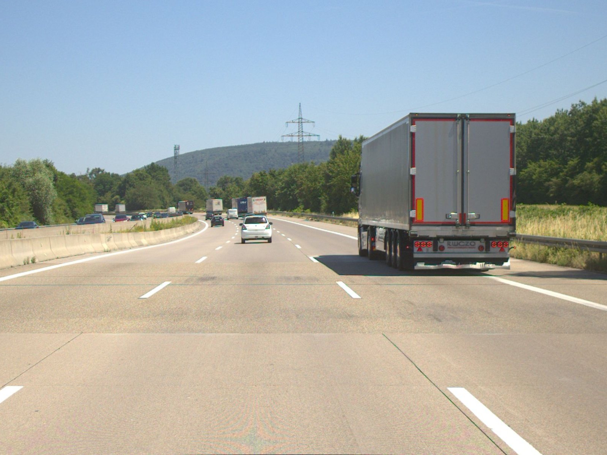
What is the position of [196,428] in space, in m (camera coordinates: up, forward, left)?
(-1.41, 9.16, 0.76)

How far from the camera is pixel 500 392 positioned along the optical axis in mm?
11127

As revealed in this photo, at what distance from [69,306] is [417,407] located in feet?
38.0

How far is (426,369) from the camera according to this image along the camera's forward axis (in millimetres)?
12763

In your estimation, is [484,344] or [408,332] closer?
[484,344]

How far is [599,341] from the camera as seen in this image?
51.2 ft

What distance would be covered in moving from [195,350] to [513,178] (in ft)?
57.5

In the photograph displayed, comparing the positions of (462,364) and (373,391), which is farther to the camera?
(462,364)

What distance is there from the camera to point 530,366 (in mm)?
13031

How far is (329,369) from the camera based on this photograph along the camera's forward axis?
12.7 metres

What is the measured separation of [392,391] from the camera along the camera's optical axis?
11214 mm

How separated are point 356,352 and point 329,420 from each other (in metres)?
4.74

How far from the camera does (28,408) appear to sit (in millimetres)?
10046

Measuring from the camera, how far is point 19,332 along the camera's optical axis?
53.6 ft

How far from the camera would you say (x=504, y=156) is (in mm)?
30568

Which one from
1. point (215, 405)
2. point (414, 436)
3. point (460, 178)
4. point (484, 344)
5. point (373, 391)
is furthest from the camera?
point (460, 178)

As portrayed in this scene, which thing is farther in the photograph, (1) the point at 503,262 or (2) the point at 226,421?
(1) the point at 503,262

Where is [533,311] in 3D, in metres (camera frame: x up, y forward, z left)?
(-1.28, 20.13, -3.54)

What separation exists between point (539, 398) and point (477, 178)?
20013 mm

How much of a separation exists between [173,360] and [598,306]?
10062 mm

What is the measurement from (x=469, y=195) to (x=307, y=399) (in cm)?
2036

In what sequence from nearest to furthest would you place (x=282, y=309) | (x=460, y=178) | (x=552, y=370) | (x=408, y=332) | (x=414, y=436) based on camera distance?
(x=414, y=436) → (x=552, y=370) → (x=408, y=332) → (x=282, y=309) → (x=460, y=178)

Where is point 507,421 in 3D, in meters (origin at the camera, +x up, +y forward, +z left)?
(-1.42, 9.65, -1.51)
